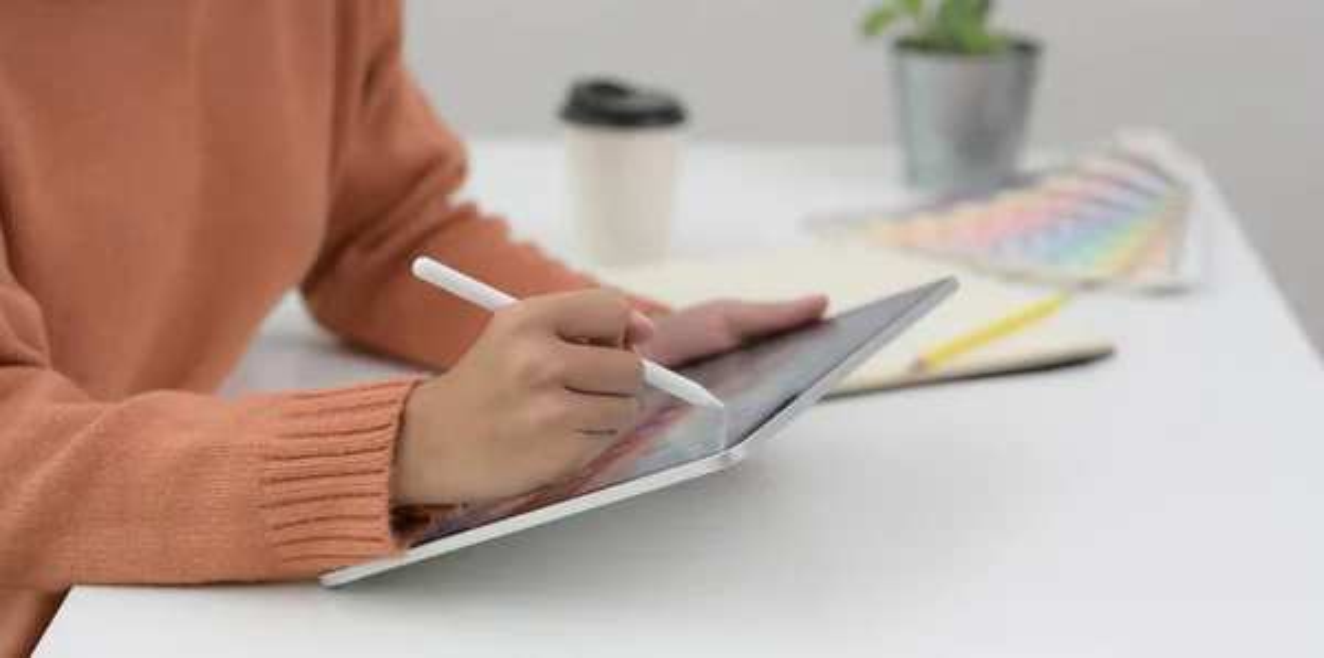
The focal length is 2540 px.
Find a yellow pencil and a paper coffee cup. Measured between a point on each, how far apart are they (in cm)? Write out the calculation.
Yellow pencil: at (989, 332), depth ≈ 142.7 cm
Paper coffee cup: at (623, 171), depth ≈ 162.7 cm
Offset in the image plane ≈ 23.3 cm
Depth offset = 162.7 - 142.7 = 20.0 cm
Straight-line distance = √(offset in the image plane² + depth offset²) = √(23.3² + 20.0²) = 30.7 cm
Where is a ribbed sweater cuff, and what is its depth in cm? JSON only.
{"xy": [336, 478], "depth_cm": 109.4}
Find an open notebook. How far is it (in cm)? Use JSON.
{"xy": [868, 288], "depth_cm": 150.8}
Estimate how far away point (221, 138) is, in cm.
130.9
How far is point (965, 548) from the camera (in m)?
1.159
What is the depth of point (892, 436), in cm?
129.6
